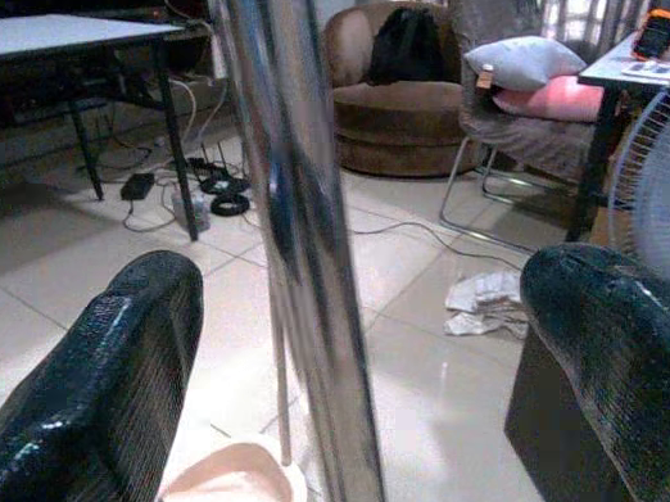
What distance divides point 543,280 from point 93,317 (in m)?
0.076

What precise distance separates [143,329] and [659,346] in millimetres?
69

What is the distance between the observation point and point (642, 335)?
0.071 meters

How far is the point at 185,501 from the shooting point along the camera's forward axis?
93.6 cm

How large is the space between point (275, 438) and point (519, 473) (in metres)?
0.478

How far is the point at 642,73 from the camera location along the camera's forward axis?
2.947 feet

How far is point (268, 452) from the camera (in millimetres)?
943

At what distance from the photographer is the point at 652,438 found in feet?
0.228

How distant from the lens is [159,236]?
178.2 centimetres

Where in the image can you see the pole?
(297, 259)

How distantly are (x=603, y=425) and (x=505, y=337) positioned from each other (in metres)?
1.334

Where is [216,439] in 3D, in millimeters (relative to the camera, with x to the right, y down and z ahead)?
(-241, 383, 1062)

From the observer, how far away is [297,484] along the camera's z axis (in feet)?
2.924

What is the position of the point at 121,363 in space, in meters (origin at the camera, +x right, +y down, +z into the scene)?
(-0.027, 0.014, 0.066)

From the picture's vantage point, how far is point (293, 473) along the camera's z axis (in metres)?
0.903
